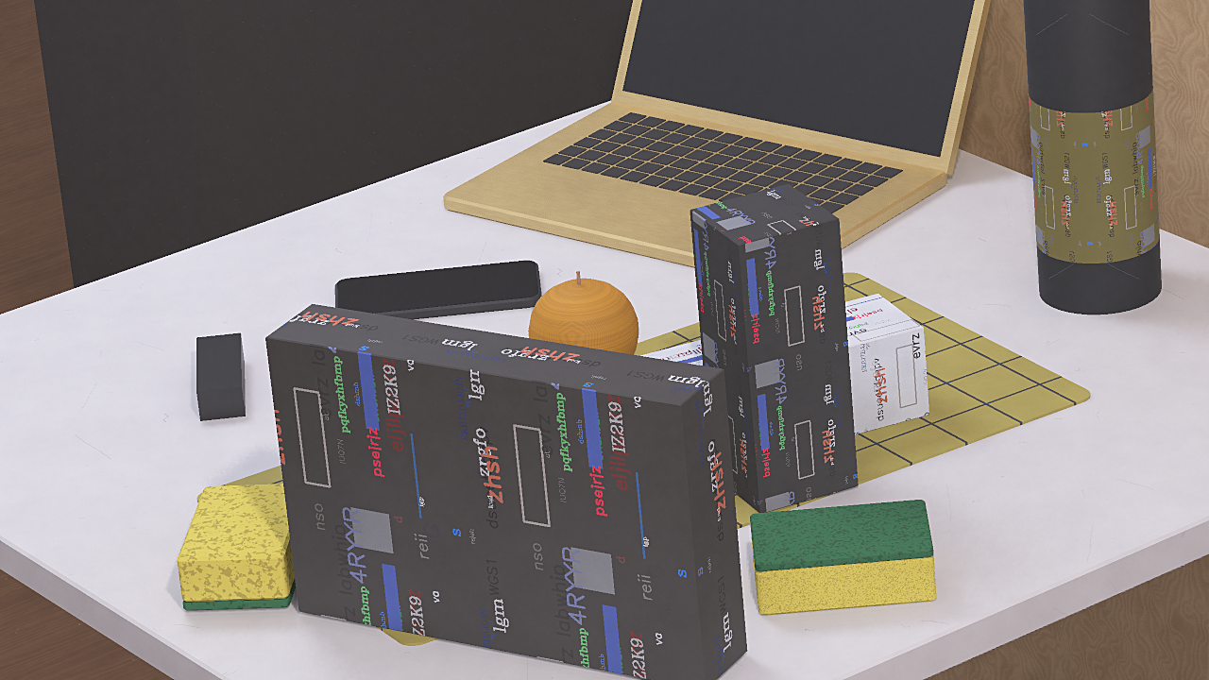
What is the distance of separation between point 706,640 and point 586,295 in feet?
1.537

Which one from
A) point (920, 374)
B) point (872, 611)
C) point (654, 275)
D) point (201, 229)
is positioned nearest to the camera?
point (872, 611)

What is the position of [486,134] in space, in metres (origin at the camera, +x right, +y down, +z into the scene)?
(-0.112, -0.195, 4.832)

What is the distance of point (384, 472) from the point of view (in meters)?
3.218

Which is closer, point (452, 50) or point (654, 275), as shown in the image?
point (654, 275)

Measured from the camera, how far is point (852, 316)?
11.456 feet

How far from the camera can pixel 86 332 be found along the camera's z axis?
3751mm

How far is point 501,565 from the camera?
10.501 ft

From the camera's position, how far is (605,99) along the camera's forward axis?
4.906 meters

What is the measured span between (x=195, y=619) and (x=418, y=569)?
0.170 m

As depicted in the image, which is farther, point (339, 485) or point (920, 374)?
point (920, 374)

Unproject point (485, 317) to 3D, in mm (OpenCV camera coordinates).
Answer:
(-87, -16, 3714)

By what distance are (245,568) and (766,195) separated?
1.388 ft

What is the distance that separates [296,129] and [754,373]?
1.431m

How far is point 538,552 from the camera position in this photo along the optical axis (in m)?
3.181

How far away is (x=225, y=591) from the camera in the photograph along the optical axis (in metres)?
3.310

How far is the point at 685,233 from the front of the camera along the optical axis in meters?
3.795

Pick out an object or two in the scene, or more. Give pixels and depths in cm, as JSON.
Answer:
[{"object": "box", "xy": [510, 492], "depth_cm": 317.3}, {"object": "laptop", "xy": [750, 121], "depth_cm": 397.2}]
